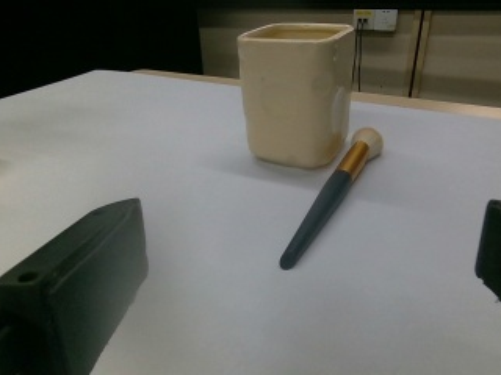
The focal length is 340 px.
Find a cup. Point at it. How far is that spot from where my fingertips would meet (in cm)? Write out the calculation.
Where the fingertips would meet: at (306, 212), depth ≈ 11.2 cm
Cup: at (295, 55), depth ≈ 24.6 cm
Ahead = object depth − fingertip depth = 24.6 − 11.2 = 13.4 cm
Right of the fingertips ≈ 0.3 cm
Down from the fingertips ≈ -10.4 cm
Distance = √(ahead² + right² + down²) = √(13.4² + 0.3² + (-10.4)²) = 17.0 cm
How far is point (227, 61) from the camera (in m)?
1.731
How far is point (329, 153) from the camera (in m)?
0.297
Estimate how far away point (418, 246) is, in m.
0.217
